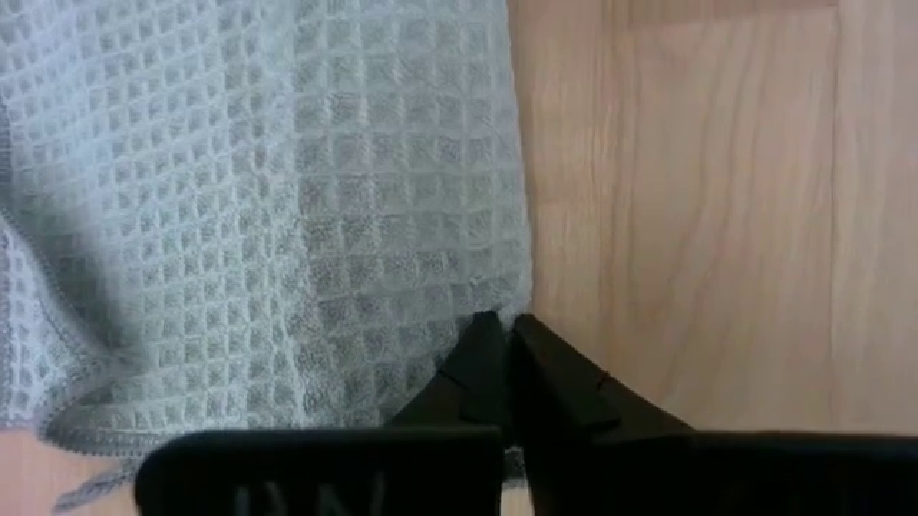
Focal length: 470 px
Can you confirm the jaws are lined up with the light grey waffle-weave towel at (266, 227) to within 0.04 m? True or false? False.
